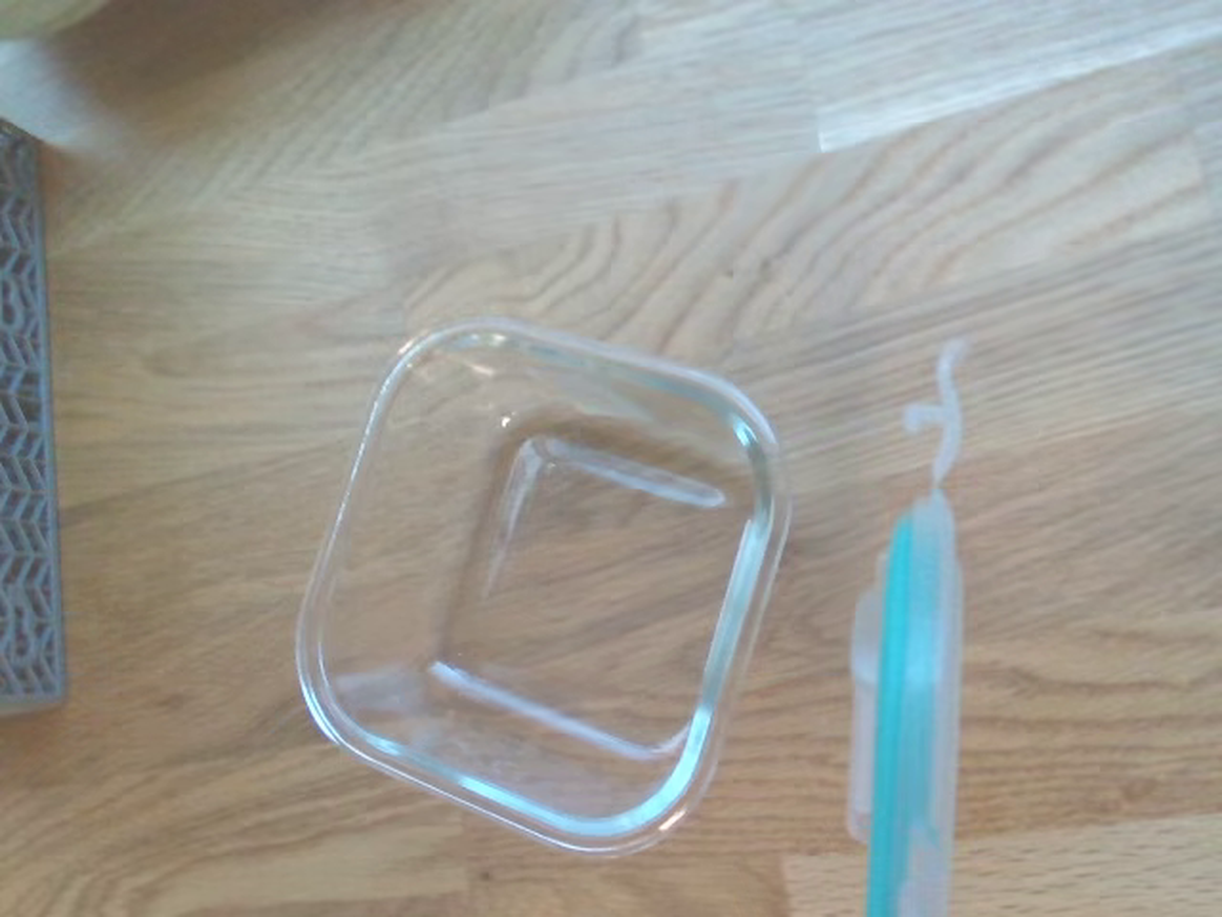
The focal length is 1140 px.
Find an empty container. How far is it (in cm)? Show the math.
Location: (545, 583)
Opposite edges: (470, 806), (616, 348)
Size in pixels = √((616 − 470)² + (806 − 348)²) = 481 px
Real size ≈ 15.2 cm
Depth = focal length × real size ÷ size in pixels = 1140 × 15.2 ÷ 481 = 36.0 cm
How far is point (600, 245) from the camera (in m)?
0.375
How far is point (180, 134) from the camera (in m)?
0.444
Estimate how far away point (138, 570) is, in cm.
42.2
